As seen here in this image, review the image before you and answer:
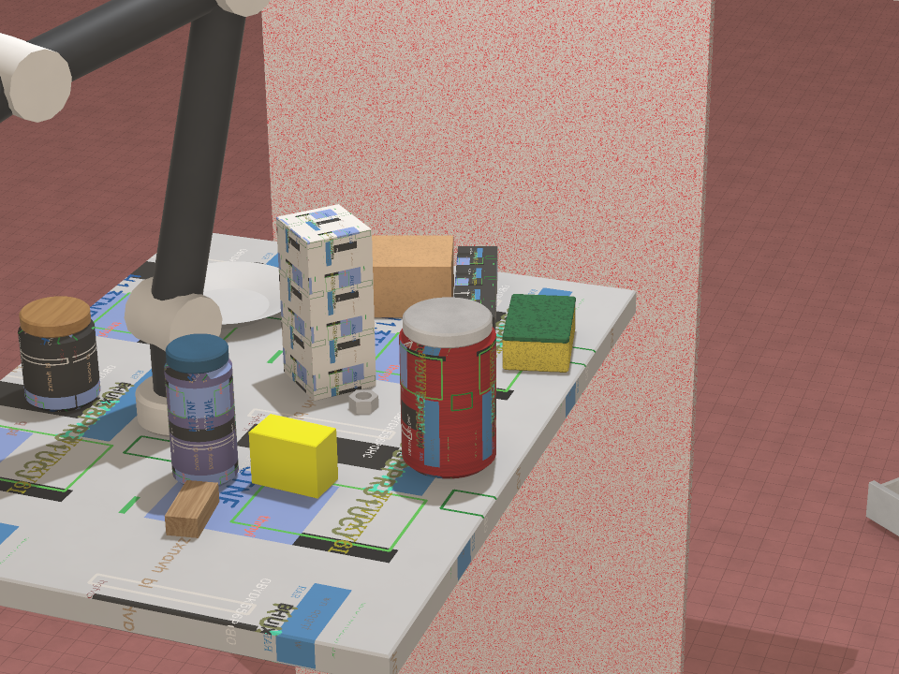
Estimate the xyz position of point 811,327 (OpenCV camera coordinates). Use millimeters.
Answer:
(750, -20, 4264)

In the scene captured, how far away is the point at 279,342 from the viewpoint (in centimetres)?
217.9

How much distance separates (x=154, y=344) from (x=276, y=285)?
33.3 centimetres

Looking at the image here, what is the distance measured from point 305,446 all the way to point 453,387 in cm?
14.4

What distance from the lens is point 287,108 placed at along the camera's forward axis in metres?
2.65

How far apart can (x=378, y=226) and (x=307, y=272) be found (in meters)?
0.69

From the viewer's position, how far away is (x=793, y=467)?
12.248ft

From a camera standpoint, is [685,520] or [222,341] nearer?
[222,341]

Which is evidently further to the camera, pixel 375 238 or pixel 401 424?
pixel 375 238

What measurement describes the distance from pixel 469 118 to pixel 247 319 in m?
0.49

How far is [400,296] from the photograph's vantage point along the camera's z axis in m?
2.22

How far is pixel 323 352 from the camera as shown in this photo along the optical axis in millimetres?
2038

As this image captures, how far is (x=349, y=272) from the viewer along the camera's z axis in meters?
2.02

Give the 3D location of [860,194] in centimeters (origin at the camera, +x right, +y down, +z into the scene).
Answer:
(98.2, -34.2, 492.6)

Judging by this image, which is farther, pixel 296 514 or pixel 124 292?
pixel 124 292

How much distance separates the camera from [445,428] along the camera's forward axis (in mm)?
1882

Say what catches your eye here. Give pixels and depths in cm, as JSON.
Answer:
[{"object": "sponge", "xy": [538, 332], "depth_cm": 210.1}, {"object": "jar", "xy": [200, 409], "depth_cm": 185.7}]

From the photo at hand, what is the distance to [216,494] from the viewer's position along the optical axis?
6.129 ft
